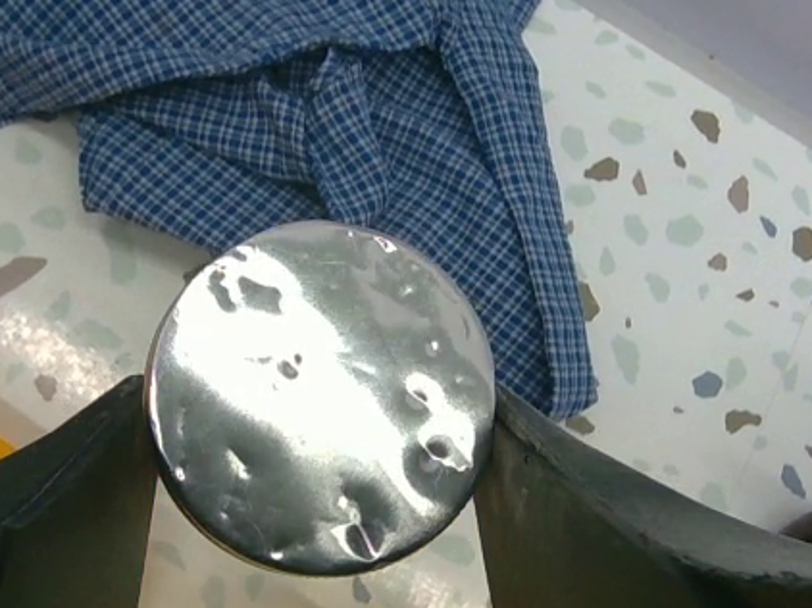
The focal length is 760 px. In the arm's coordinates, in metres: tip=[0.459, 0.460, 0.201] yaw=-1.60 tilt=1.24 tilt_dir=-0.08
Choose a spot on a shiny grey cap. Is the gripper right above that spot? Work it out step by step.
Shiny grey cap: at (322, 399)
Going straight down, the gripper lands at: (314, 396)
Offset right in the picture ~ -0.002 m
Offset up in the picture ~ -0.008 m
Picture right, in the arm's axes = (cos(yaw), sin(yaw)) = (cos(-1.60), sin(-1.60)) = (-0.029, -1.000)
Picture up, in the arm's axes = (-sin(yaw), cos(yaw)) = (1.000, -0.029)
Move = offset right * picture right + offset up * picture up = -0.002 * (-0.029, -1.000) + (-0.008) * (1.000, -0.029) = (-0.008, 0.002) m
Goal = tip + move = (0.459, 0.460) + (-0.008, 0.002) = (0.451, 0.462) m
Length of the move = sqrt((-0.008)**2 + 0.002**2) = 0.008 m
Lined up (within 0.02 m)? 0.008 < 0.02, so yes
